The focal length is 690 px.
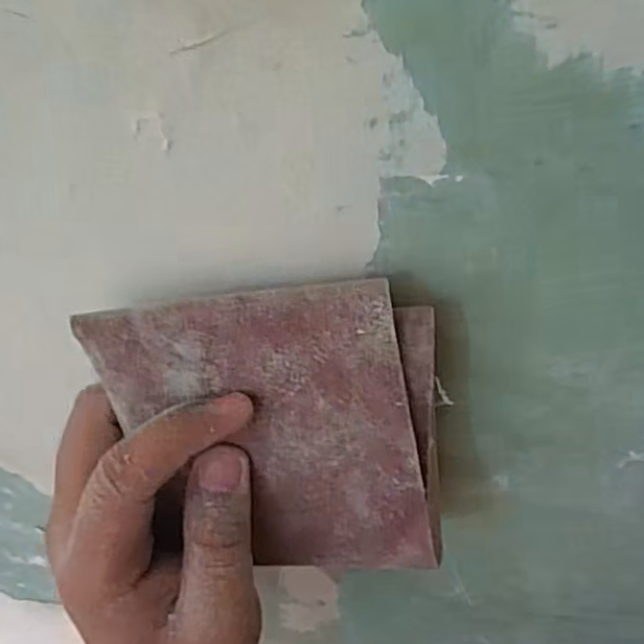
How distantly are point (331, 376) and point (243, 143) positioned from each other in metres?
0.07

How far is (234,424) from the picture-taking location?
21.6 cm

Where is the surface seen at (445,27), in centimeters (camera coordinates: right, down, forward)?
(3.0, -7.1, 16.6)

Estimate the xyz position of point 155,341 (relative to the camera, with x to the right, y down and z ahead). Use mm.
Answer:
(-52, 6, 216)

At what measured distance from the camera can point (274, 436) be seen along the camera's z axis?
233 mm

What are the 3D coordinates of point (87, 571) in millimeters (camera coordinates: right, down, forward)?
(-74, 79, 218)

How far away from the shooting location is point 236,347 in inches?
8.47

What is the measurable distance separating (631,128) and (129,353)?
15.9 centimetres

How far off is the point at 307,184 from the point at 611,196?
8.6cm

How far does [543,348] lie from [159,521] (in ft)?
0.47

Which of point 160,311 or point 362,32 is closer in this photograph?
point 362,32

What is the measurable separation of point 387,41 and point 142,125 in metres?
0.07

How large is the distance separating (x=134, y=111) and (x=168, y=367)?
7.9 centimetres

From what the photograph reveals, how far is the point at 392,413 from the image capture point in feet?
0.72

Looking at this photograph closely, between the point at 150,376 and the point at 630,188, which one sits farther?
the point at 150,376

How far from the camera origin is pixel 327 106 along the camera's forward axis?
0.18 metres

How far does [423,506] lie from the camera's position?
0.773 feet

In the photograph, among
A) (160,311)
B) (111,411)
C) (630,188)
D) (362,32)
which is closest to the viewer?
(362,32)

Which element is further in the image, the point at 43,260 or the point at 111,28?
the point at 43,260

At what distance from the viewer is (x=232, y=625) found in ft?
0.78

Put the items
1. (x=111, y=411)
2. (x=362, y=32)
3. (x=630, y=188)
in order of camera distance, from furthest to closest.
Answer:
1. (x=111, y=411)
2. (x=630, y=188)
3. (x=362, y=32)

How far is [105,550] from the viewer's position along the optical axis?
212mm

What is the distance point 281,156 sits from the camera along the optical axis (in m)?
0.20
